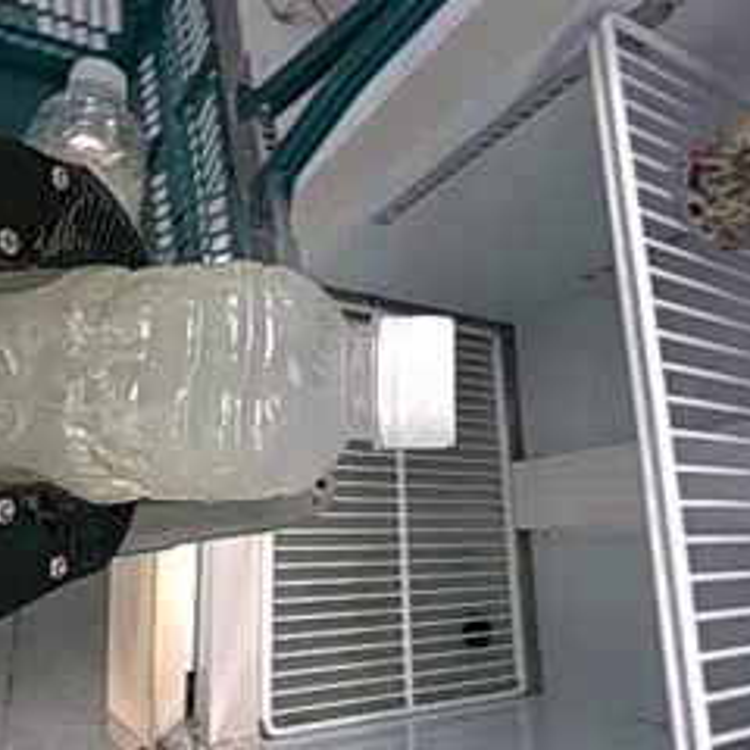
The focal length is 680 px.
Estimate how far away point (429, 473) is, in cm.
83.0
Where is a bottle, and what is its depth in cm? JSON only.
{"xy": [167, 382], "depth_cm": 14.3}
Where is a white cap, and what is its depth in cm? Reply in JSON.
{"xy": [417, 339], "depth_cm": 15.0}
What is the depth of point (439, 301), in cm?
85.1
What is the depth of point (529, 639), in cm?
83.2
